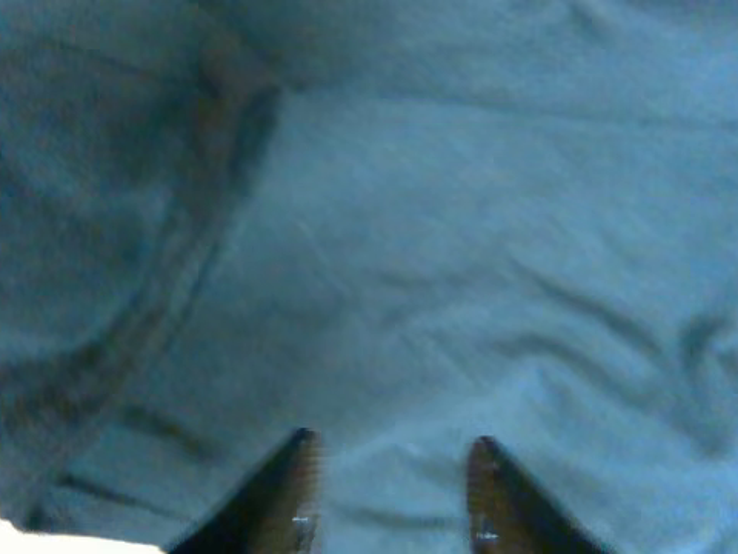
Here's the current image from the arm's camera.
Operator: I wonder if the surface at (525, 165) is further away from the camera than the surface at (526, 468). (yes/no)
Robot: no
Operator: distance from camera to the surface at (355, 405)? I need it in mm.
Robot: 182
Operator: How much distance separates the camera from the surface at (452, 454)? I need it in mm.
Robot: 198
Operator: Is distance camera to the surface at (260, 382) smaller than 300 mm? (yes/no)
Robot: yes
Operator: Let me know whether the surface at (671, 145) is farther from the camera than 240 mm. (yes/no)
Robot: no
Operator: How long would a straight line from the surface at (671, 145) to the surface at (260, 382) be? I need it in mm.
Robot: 169
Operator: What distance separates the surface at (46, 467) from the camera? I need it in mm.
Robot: 171
